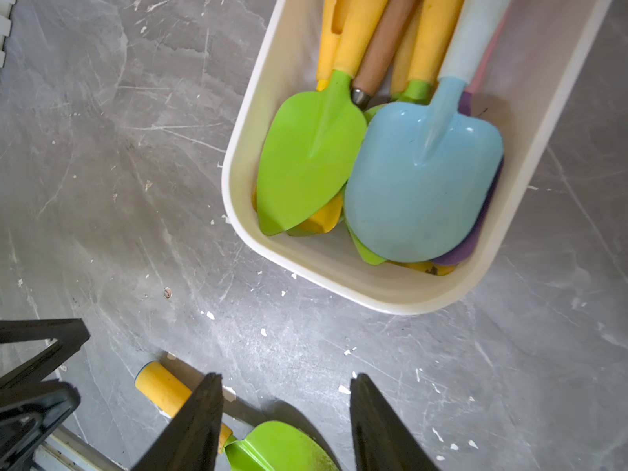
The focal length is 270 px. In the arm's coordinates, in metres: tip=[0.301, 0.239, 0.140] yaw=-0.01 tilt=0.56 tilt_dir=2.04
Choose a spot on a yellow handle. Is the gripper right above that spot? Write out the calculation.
Yellow handle: at (353, 46)
Going straight down, the gripper lands at: (325, 305)
Offset right in the image ≈ 0.022 m
Offset up in the image ≈ 0.165 m
Image right, in the arm's axes = (cos(yaw), sin(yaw)) = (cos(-0.01), sin(-0.01)) = (1.000, -0.010)
Image up, in the arm's axes = (-sin(yaw), cos(yaw)) = (0.010, 1.000)
Move = offset right * image right + offset up * image up = 0.022 * (1.000, -0.010) + 0.165 * (0.010, 1.000) = (0.024, 0.165) m
New position = tip + move = (0.301, 0.239) + (0.024, 0.165) = (0.325, 0.404) m
Length of the move = sqrt(0.024^2 + 0.165^2) = 0.167 m
Lined up (within 0.02 m)? 0.167 >= 0.02, so no
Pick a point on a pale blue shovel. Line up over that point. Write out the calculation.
Pale blue shovel: at (426, 164)
Going straight down, the gripper lands at: (325, 305)
Offset right in the image ≈ 0.066 m
Offset up in the image ≈ 0.095 m
Image right, in the arm's axes = (cos(yaw), sin(yaw)) = (cos(-0.01), sin(-0.01)) = (1.000, -0.010)
Image up, in the arm's axes = (-sin(yaw), cos(yaw)) = (0.010, 1.000)
Move = offset right * image right + offset up * image up = 0.066 * (1.000, -0.010) + 0.095 * (0.010, 1.000) = (0.067, 0.094) m
New position = tip + move = (0.301, 0.239) + (0.067, 0.094) = (0.368, 0.333) m
Length of the move = sqrt(0.067^2 + 0.094^2) = 0.115 m
Lined up already (within 0.02 m)? 0.115 >= 0.02, so no
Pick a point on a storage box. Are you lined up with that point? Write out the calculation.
Storage box: at (552, 28)
Going straight down, the gripper lands at: (325, 305)
Offset right in the image ≈ 0.136 m
Offset up in the image ≈ 0.170 m
Image right, in the arm's axes = (cos(yaw), sin(yaw)) = (cos(-0.01), sin(-0.01)) = (1.000, -0.010)
Image up, in the arm's axes = (-sin(yaw), cos(yaw)) = (0.010, 1.000)
Move = offset right * image right + offset up * image up = 0.136 * (1.000, -0.010) + 0.170 * (0.010, 1.000) = (0.138, 0.169) m
New position = tip + move = (0.301, 0.239) + (0.138, 0.169) = (0.439, 0.408) m
Length of the move = sqrt(0.138^2 + 0.169^2) = 0.218 m
Lined up (within 0.02 m)? 0.218 >= 0.02, so no
